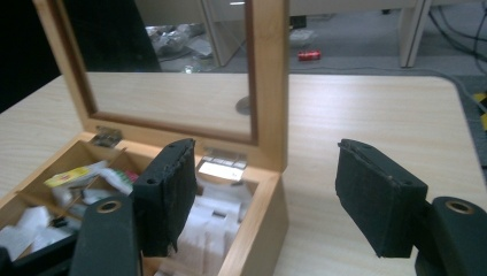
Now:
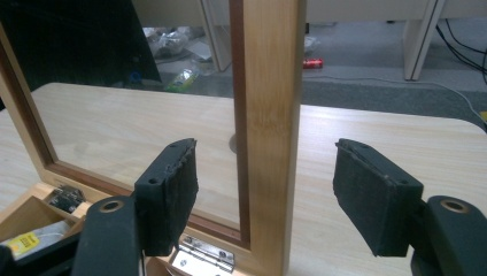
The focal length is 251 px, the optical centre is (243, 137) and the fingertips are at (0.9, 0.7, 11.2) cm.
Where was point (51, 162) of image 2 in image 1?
[94, 112]
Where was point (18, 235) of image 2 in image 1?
[72, 169]
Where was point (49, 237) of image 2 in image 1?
[96, 168]
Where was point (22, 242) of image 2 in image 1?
[76, 171]
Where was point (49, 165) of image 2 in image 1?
[93, 114]
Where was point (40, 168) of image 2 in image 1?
[85, 119]
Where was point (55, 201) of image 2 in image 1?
[98, 143]
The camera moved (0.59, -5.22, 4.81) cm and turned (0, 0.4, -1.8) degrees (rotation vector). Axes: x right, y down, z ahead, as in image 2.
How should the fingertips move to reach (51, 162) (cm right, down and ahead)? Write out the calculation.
Match in image 1: (94, 112)
Lens distortion: small
Corrected for the turn = (94, 112) rotated by (0, -0.4, 1.8) degrees = (92, 107)
Disparity in y = 107 − 162 = -55 px
Pixels from centre = 107 − 137 = -30 px
Depth = (focal length × move down − pixels from centre × move ahead) / disparity = (251 × (-5.22) − (-30) × 4.81) / (-55) = (-1310.22 − (-144.3)) / (-55) = -1165.92 / (-55) = 21.2 cm
Right of the camera ≈ -16.4 cm
Down from the camera ≈ 2.1 cm
From the fingertips = (right, down, depth) − fingertips = (-16.4, 2.1, 21.2) − (0.9, 0.7, 11.2) = (-17.3, 1.4, 10.0) cm
Between the fingers? no
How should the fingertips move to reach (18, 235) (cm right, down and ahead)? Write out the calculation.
Match in image 1: (72, 169)
Lens distortion: small
Corrected for the turn = (72, 169) rotated by (0, -0.4, 1.8) degrees = (68, 164)
Disparity in y = 164 − 235 = -71 px
Pixels from centre = 164 − 137 = 27 px
Depth = (focal length × move down − pixels from centre × move ahead) / disparity = (251 × (-5.22) − 27 × 4.81) / (-71) = (-1310.22 − 129.87) / (-71) = -1440.09 / (-71) = 20.3 cm
Right of the camera = (x − centre x) × depth / focal length = (18 − 243) × 20.3 / 251 = -18.2 cm
Down from the camera = (y − centre y) × depth / focal length = (235 − 137) × 20.3 / 251 = 7.9 cm
From the fingertips = (right, down, depth) − fingertips = (-18.2, 7.9, 20.3) − (0.9, 0.7, 11.2) = (-19.1, 7.2, 9.1) cm
Between the fingers? no
